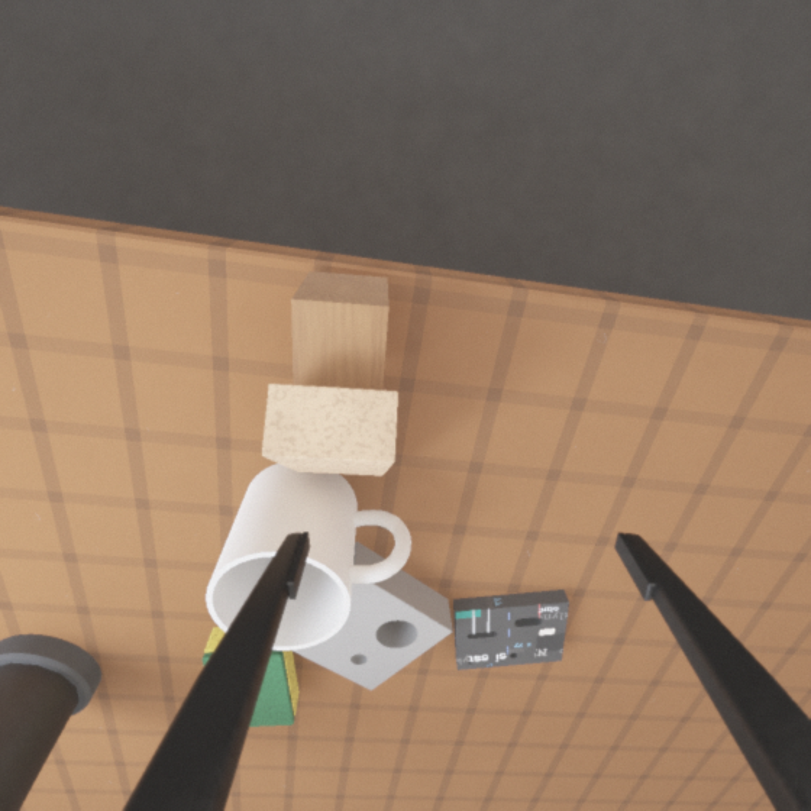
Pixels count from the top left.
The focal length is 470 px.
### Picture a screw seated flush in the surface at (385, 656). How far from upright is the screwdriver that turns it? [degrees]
0

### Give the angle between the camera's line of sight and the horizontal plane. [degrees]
62

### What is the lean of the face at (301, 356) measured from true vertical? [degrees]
90

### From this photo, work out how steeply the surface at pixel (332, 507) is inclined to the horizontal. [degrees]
90

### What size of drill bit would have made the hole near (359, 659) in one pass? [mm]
13

